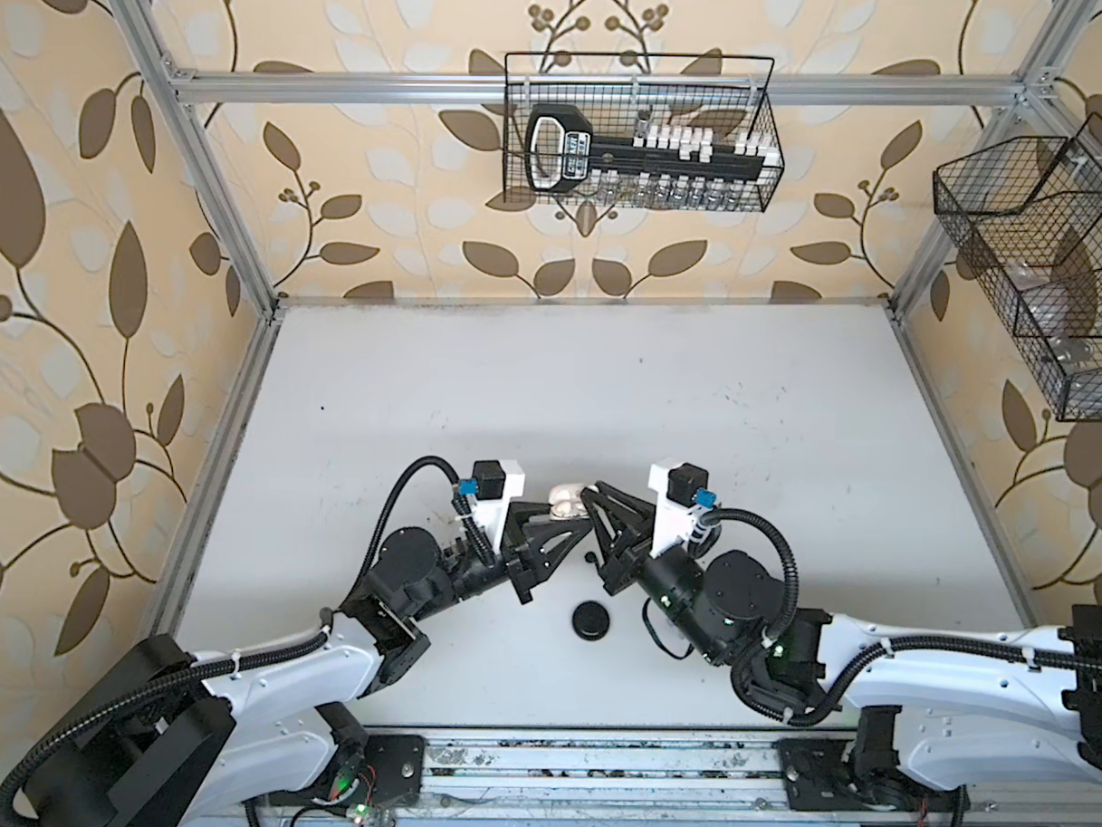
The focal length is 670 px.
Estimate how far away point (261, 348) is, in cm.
123.1
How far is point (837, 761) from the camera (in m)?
0.758
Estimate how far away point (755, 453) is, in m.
1.036
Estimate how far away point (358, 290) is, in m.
1.252
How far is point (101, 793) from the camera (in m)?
0.423
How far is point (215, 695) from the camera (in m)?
0.461
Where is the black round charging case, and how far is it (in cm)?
(590, 620), 84.8 cm
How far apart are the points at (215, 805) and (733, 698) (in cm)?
43.1
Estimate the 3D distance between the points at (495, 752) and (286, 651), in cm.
35.3
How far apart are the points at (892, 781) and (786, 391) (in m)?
0.587
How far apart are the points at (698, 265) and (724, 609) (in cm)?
77.5
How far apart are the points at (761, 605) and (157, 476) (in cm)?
83.5
